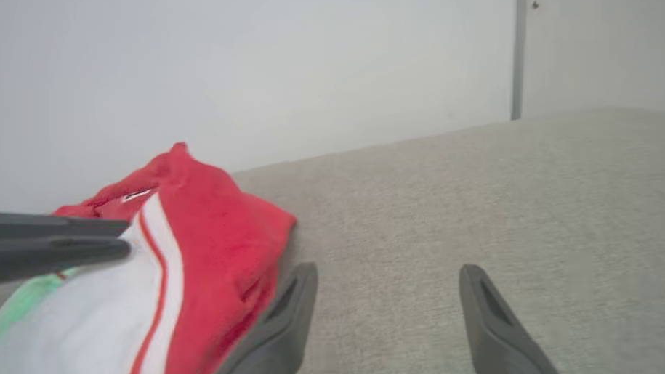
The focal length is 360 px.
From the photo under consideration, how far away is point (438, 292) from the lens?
18.7 cm

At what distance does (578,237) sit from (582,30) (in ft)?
1.708

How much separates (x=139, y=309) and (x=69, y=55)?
543 millimetres

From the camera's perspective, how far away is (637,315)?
0.147 m

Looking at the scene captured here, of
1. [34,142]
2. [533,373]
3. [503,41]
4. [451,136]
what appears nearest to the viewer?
[533,373]

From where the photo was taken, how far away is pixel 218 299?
167 millimetres

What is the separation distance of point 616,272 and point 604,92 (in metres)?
0.577

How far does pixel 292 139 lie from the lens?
1.989 ft

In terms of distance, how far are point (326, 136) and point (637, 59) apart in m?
0.541

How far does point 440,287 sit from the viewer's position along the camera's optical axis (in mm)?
190

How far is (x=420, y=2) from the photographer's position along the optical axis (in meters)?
0.509

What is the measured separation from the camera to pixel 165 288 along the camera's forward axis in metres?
0.171

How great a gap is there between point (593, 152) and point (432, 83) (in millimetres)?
306

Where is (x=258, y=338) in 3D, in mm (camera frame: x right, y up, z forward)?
(-17, -34, 79)

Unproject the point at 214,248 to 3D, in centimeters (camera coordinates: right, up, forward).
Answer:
(-6.0, -3.2, 19.1)

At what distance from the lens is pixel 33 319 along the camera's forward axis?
182mm

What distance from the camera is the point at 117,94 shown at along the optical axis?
1.938 ft

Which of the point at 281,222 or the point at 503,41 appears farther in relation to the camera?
the point at 503,41

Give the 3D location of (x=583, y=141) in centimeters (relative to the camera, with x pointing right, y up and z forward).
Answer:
(22.9, 4.4, 30.7)

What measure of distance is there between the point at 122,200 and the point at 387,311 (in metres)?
0.205

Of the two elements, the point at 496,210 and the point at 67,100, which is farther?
the point at 67,100

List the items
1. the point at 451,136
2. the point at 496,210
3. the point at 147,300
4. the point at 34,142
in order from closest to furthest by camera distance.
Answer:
the point at 147,300
the point at 496,210
the point at 451,136
the point at 34,142

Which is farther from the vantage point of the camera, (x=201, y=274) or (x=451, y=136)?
(x=451, y=136)
